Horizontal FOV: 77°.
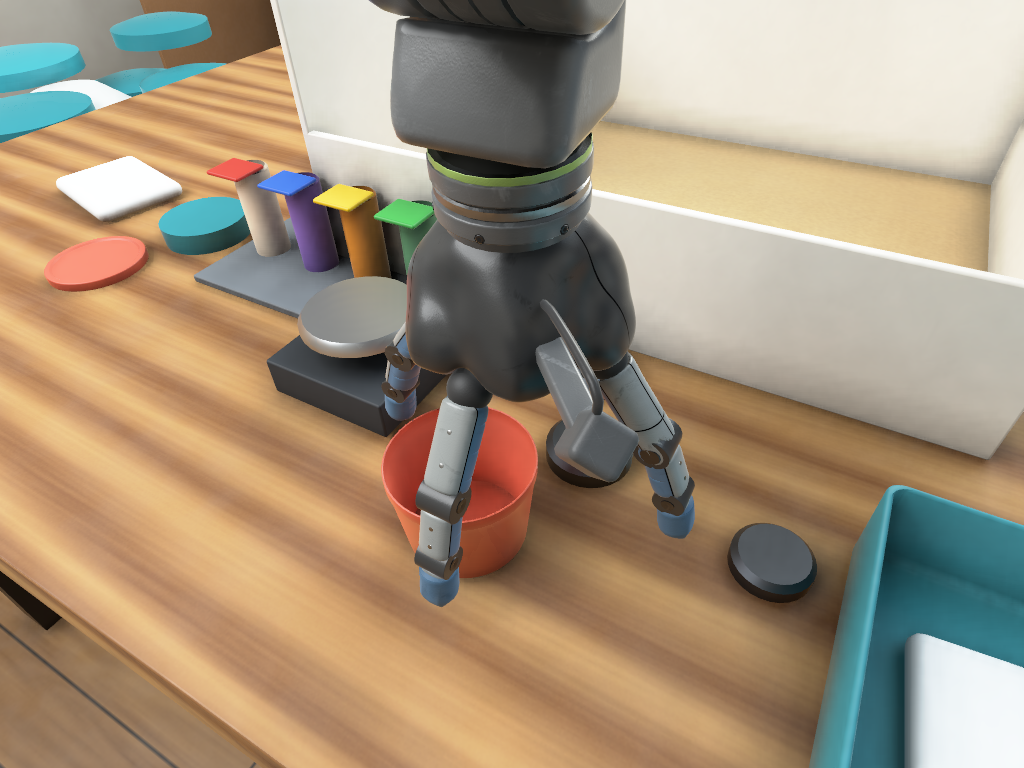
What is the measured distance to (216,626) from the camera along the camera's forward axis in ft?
1.18

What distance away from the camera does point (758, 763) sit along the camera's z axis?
30.0 centimetres

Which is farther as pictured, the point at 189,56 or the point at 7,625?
the point at 189,56

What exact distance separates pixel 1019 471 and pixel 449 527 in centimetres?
39.4

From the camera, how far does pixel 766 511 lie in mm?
406

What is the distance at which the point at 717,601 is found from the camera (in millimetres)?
361

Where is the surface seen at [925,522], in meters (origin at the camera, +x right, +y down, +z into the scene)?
(0.225, 0.075, 0.348)

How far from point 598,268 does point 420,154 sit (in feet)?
1.08

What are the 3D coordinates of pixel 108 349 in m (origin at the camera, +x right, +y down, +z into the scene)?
(-0.349, -0.030, 0.553)

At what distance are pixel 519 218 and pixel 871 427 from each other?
0.36 meters

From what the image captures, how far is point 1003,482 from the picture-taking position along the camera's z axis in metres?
0.42

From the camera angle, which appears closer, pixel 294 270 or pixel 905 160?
pixel 294 270

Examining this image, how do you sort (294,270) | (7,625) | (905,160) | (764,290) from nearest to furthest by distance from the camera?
(764,290), (294,270), (905,160), (7,625)

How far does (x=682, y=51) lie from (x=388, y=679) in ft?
2.56

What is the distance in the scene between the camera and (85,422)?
19.12 inches

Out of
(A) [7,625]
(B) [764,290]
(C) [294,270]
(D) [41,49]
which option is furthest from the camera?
(D) [41,49]

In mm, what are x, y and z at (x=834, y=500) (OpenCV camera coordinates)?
(207, 75, 411)

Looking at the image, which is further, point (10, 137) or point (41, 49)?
point (41, 49)

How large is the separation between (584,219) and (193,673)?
0.31 metres

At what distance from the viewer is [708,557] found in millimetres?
383

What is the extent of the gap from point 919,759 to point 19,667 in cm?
133.1

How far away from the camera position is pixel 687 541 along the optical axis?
0.39 m

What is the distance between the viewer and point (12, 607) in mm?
1168
